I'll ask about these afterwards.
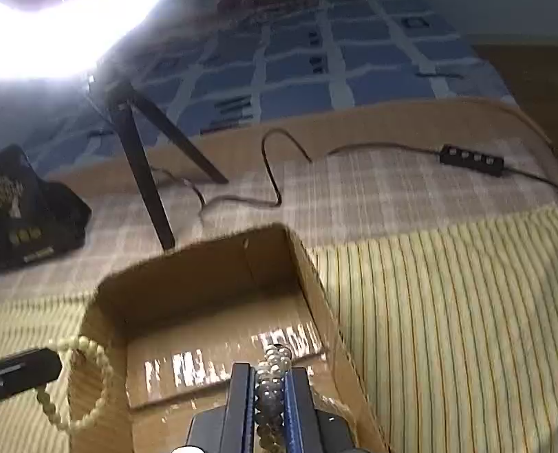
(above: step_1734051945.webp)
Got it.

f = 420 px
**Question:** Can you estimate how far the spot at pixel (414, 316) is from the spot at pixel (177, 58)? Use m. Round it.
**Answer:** Looks like 0.88 metres.

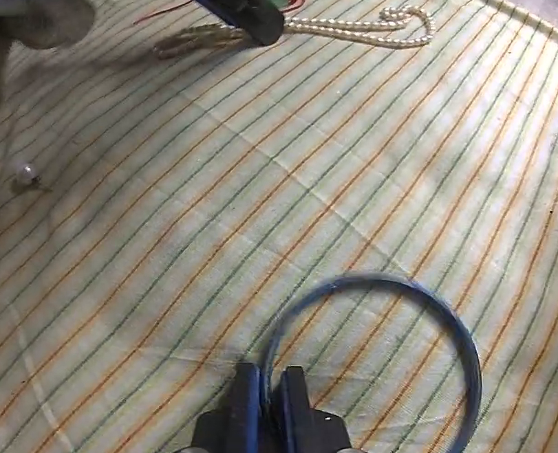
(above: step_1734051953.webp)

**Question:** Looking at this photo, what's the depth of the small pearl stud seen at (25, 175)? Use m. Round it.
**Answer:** Depth: 0.15 metres.

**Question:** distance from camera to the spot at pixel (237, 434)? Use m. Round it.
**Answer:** 0.08 metres, roughly.

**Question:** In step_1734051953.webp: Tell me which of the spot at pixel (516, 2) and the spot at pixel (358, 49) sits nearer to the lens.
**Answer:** The spot at pixel (358, 49) is closer to the camera.

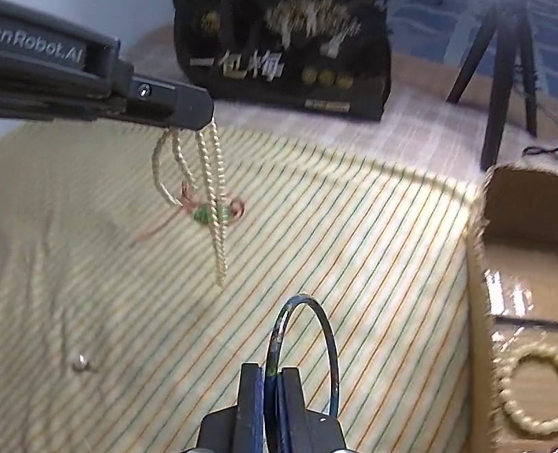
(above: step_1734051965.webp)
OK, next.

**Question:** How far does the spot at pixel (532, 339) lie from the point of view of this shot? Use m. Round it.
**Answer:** 0.23 metres from the camera.

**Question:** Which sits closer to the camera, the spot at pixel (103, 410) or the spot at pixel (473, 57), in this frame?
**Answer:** The spot at pixel (103, 410) is closer.

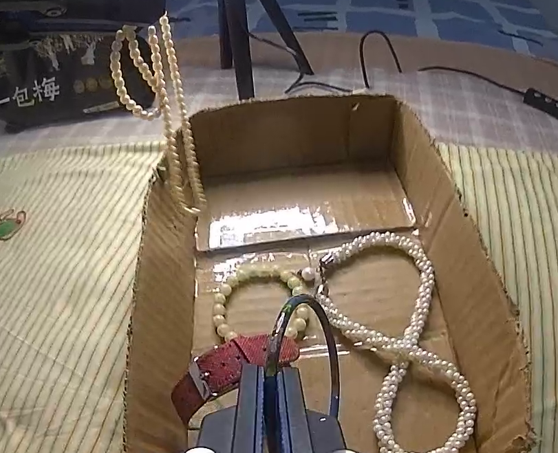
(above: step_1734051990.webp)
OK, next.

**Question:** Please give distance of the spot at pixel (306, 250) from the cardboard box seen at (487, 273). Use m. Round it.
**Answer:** ~0.12 metres

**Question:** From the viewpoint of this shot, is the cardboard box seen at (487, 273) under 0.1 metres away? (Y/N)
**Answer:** N

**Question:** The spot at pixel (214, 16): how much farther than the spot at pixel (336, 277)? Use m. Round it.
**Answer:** The gap is 0.40 metres.

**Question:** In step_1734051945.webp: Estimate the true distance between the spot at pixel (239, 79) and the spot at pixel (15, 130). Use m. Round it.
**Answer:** They're about 0.57 metres apart.

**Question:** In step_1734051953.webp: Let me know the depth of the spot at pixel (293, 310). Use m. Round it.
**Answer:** Roughly 0.13 metres.

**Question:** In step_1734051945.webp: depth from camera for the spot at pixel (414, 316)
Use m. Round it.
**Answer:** Somewhere near 0.30 metres.

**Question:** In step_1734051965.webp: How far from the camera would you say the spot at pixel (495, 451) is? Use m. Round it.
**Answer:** That's 0.14 metres.

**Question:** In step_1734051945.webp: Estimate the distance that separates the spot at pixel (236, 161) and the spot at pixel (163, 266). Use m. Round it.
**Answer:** The distance is about 0.23 metres.

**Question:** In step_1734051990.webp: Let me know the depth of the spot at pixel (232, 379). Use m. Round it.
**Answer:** Estimated at 0.16 metres.

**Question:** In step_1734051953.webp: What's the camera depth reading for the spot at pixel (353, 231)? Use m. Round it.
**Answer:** It's roughly 0.14 metres from the lens.

